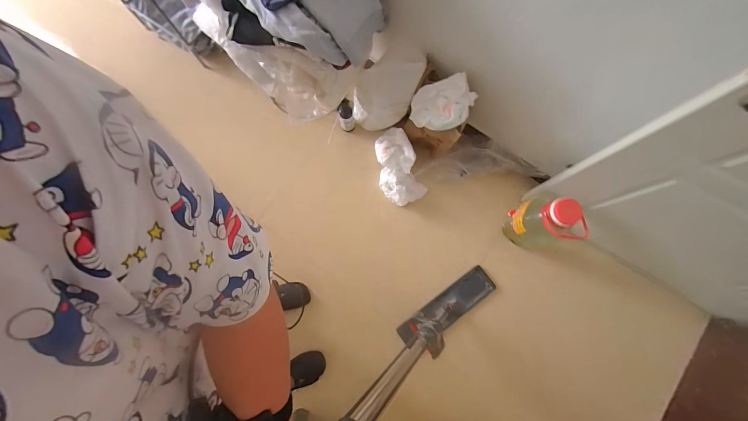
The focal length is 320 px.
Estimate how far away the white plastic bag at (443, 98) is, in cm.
107.0
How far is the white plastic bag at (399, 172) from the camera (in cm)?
131.2
